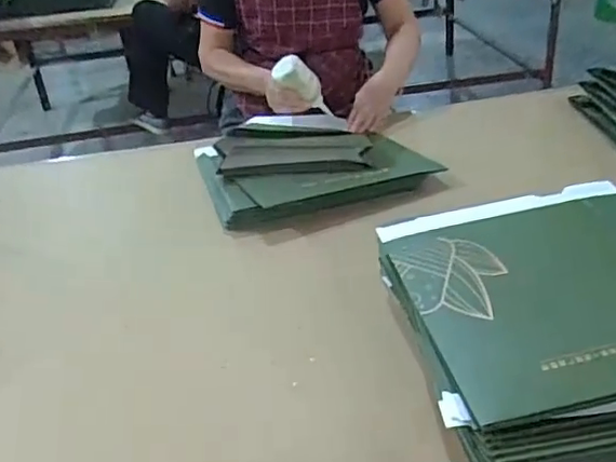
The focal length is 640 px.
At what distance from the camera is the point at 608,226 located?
798 millimetres

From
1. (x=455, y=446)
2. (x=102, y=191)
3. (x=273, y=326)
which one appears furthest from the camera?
(x=102, y=191)

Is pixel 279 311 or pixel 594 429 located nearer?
pixel 594 429

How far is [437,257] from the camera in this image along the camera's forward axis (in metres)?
0.770

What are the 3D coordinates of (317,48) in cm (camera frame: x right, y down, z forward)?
(2.1, -41.8, 146.0)

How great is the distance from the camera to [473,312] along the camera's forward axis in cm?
69.5

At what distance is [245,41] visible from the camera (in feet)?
4.909

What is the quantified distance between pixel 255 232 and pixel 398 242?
291 mm

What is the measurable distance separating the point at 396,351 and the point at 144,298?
13.67 inches

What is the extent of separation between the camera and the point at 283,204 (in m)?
1.037

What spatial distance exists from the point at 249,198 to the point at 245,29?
1.979 feet

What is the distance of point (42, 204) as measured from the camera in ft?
3.805

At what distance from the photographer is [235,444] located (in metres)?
0.671

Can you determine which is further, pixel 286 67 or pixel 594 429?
pixel 286 67

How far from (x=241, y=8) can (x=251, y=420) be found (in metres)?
1.062

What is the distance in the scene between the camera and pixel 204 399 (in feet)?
2.265

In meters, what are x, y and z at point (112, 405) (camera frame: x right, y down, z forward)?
(-0.201, 0.180, 0.657)

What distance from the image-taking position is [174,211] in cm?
111.0

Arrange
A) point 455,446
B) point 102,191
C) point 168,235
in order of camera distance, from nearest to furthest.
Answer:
point 455,446 → point 168,235 → point 102,191

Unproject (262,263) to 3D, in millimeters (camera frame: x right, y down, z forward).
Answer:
(-66, 48, 924)

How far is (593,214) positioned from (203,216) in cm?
60.2

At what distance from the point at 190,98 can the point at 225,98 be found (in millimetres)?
1046

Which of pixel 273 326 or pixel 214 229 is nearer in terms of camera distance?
pixel 273 326
